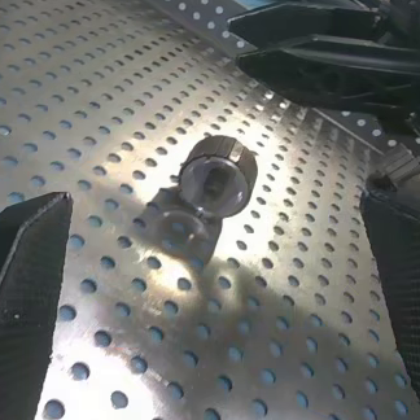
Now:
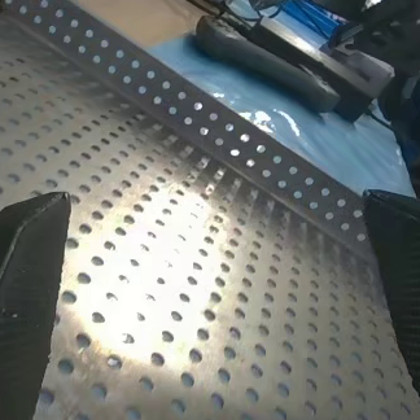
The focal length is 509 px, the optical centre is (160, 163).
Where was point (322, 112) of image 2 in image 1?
hidden
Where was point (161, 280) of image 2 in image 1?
hidden
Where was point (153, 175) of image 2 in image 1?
[209, 89]
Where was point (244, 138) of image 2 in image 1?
hidden
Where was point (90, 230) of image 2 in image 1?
[155, 127]
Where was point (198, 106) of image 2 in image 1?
hidden
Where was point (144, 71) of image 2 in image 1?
out of view
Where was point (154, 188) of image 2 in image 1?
[210, 100]
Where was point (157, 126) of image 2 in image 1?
[211, 49]
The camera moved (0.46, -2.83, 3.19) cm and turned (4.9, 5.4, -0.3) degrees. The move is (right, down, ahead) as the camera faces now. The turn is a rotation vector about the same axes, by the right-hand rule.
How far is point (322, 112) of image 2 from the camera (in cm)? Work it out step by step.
Same point in image 1: hidden, so can't triangulate
Depth ≈ 65.9 cm
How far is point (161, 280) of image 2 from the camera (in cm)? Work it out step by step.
Same point in image 1: hidden, so can't triangulate
Depth ≈ 24.5 cm
